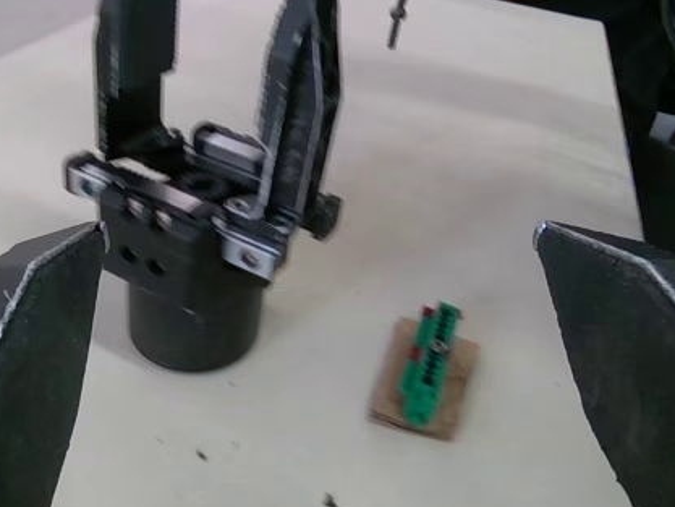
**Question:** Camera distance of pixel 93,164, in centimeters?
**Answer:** 18.8 cm

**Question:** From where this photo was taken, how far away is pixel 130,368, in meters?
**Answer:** 0.212 m

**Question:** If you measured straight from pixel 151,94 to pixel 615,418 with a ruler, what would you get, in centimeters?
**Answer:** 15.7 cm

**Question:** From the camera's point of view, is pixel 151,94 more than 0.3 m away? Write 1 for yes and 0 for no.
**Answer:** 0

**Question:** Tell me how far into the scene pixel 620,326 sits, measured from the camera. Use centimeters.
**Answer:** 8.2 cm

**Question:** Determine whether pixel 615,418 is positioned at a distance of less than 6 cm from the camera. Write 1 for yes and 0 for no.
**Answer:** 0

